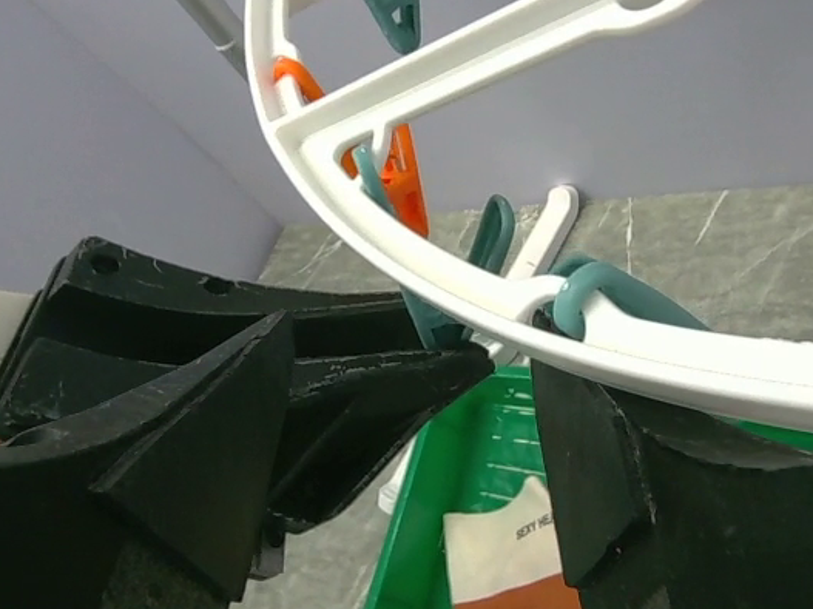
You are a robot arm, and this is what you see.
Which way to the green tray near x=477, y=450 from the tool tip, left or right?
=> Should be right.
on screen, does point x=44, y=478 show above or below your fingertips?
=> In the camera image, point x=44, y=478 is below the fingertips.
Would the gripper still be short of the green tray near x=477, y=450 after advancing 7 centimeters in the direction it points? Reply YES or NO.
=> YES
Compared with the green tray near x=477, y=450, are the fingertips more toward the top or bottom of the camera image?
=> The fingertips are nearer the top of the camera image than the green tray near x=477, y=450.
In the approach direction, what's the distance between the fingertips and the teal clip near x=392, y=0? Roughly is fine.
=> Something like 9 centimeters.
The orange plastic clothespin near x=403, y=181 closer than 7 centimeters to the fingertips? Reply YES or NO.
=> YES
